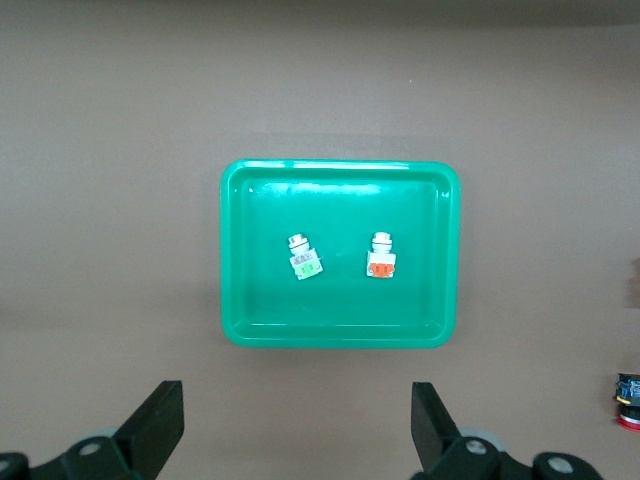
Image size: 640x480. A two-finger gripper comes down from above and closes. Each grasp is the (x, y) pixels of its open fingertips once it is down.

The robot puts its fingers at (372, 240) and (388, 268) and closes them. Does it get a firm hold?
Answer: No

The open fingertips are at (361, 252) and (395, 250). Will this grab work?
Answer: Yes

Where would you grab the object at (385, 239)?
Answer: [[359, 253], [398, 253]]

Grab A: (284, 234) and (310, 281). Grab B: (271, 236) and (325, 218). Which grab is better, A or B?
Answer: A

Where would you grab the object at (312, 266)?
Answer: [[285, 262], [321, 246]]

